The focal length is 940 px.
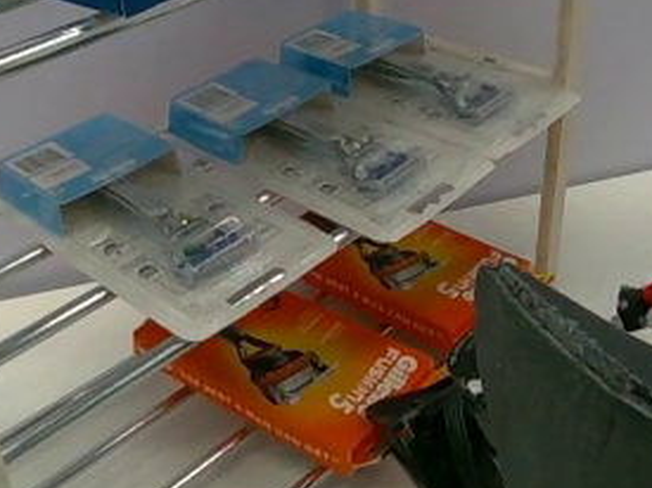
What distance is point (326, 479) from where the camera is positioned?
60.7 cm

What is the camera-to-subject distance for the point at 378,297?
66.9cm

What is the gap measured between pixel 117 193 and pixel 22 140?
9.27 inches

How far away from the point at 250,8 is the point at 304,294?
222 millimetres

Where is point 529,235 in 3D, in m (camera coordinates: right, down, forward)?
(0.173, -0.008, 0.814)

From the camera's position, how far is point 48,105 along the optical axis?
2.277 ft

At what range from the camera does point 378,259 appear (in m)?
0.703

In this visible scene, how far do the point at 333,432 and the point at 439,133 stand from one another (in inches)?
7.46

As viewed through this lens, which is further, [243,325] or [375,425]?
[243,325]

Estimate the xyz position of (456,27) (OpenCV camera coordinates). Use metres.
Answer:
(0.105, -0.176, 0.754)

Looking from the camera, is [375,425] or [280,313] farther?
[280,313]

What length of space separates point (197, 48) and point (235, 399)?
0.275 meters

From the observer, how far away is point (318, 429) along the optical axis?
569 mm

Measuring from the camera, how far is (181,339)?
1.410 feet

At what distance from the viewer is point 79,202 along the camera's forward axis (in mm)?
509

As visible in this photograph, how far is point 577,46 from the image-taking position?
1.966 feet

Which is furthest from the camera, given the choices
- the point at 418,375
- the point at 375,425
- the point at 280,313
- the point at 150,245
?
the point at 280,313

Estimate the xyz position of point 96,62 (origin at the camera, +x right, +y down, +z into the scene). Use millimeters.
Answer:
(-174, -137, 687)

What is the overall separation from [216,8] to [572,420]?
2.045 feet

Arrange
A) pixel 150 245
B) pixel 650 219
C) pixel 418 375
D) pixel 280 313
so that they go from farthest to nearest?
pixel 650 219, pixel 280 313, pixel 418 375, pixel 150 245

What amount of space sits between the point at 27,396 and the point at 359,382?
247mm

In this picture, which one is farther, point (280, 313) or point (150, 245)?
point (280, 313)

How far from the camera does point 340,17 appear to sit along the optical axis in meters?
0.677
